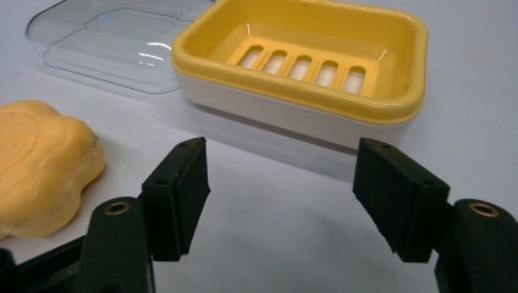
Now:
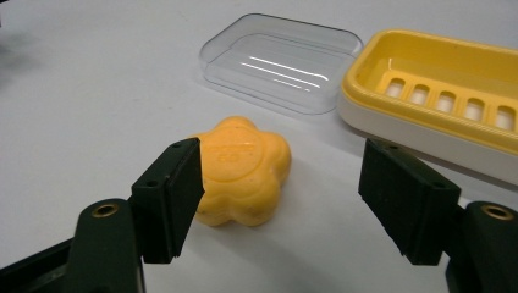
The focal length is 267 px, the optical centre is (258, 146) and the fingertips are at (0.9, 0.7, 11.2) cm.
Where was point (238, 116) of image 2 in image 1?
[29, 100]
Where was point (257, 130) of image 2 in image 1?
[48, 115]
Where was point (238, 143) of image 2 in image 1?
[3, 133]
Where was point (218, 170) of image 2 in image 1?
out of view
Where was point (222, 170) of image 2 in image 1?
out of view
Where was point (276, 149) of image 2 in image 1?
[57, 137]
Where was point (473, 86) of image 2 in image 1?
[328, 47]
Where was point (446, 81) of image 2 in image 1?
[303, 44]
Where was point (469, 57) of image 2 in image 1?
[320, 17]
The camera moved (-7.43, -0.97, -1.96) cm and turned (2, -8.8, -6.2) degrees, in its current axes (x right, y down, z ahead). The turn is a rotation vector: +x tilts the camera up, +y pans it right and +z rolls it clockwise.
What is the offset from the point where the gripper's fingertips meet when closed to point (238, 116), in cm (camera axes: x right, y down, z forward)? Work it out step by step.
Match in image 1: (29, 100)
Lens distortion: small
Without the rotation = (29, 100) rotated by (-2, 8.8, 6.2) degrees = (98, 94)
Disparity in x = 98 - 238 = -140 px
Pixels from centre = 98 - 258 = -160 px
Depth = (focal length · move right - pixels from centre · move ahead) / disparity = (267 · (-7.43) - (-160) · (-1.96)) / (-140) = (-1983.81 - 313.6) / (-140) = -2297.41 / (-140) = 16.4 cm
Right of the camera = (x - centre x) · depth / focal length = (238 - 258) · 16.4 / 267 = -1.2 cm
Down from the camera = (y - centre y) · depth / focal length = (116 - 146) · 16.4 / 267 = -1.8 cm
Offset = (right, down, depth) - fingertips = (-1.2, -1.8, 16.4) - (0.9, 0.7, 11.2) = (-2.1, -2.5, 5.2) cm
If I closed now, would that point be between the fingertips? no
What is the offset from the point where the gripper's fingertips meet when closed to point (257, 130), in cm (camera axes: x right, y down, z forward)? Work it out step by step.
Match in image 1: (48, 115)
Lens distortion: small
Without the rotation = (48, 115) rotated by (-2, 8.8, 6.2) degrees = (112, 109)
Disparity in x = 112 - 257 = -145 px
Pixels from centre = 112 - 258 = -146 px
Depth = (focal length · move right - pixels from centre · move ahead) / disparity = (267 · (-7.43) - (-146) · (-1.96)) / (-145) = (-1983.81 - 286.16) / (-145) = -2269.97 / (-145) = 15.7 cm
Right of the camera = (x - centre x) · depth / focal length = (257 - 258) · 15.7 / 267 = -0.1 cm
Down from the camera = (y - centre y) · depth / focal length = (130 - 146) · 15.7 / 267 = -0.9 cm
Offset = (right, down, depth) - fingertips = (-0.1, -0.9, 15.7) - (0.9, 0.7, 11.2) = (-1.0, -1.6, 4.5) cm
If I closed now, would that point be between the fingertips? no
